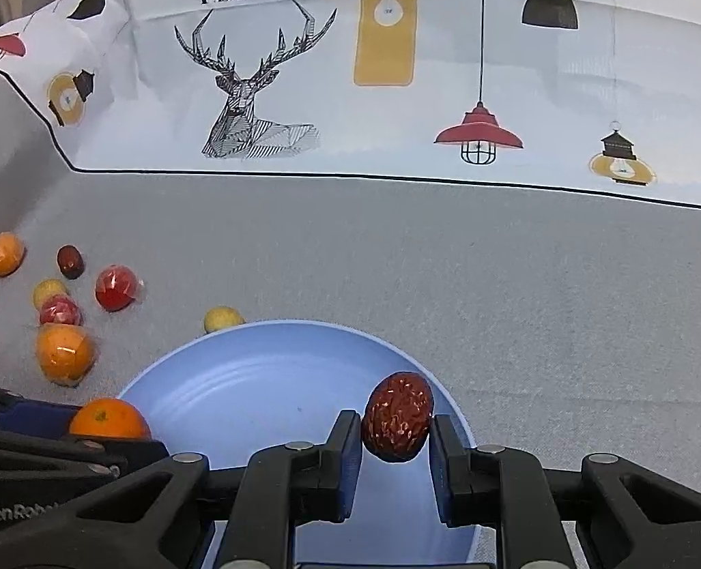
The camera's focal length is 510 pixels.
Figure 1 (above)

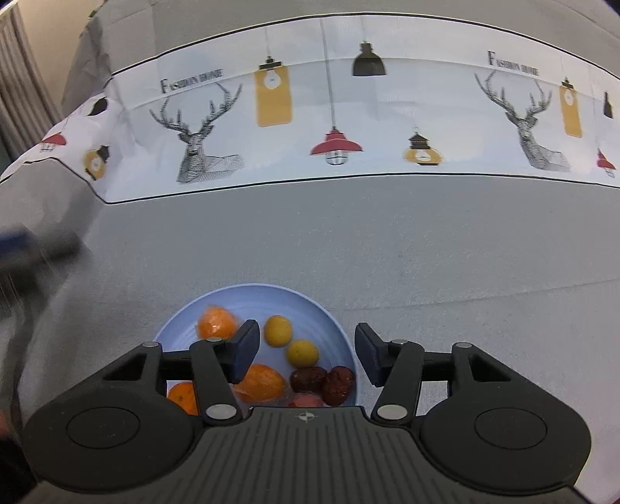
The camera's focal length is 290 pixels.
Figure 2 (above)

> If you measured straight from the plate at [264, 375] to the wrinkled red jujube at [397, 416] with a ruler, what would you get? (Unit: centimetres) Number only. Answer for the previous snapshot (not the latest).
15.4
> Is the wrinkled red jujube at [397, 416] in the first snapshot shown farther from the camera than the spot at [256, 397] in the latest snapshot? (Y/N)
N
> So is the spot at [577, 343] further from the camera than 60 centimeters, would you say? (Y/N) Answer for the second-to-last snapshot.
N
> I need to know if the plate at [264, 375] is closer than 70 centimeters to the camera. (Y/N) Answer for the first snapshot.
Y
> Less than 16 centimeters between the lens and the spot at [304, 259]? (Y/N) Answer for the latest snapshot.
N
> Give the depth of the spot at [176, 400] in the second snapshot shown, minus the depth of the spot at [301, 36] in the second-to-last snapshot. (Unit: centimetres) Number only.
-30.4
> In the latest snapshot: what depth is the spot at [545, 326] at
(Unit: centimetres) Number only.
21.7
